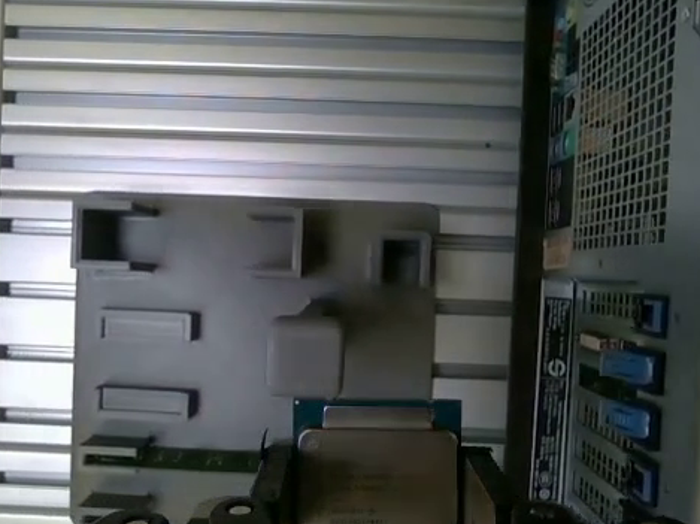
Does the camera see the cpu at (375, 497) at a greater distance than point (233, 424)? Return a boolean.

false

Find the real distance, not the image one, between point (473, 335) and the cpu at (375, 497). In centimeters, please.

22.1 cm

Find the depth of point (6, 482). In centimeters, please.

35.7 cm

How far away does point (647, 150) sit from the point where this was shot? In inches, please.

9.2 in

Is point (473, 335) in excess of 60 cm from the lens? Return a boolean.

false

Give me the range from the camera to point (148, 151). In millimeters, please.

362 mm

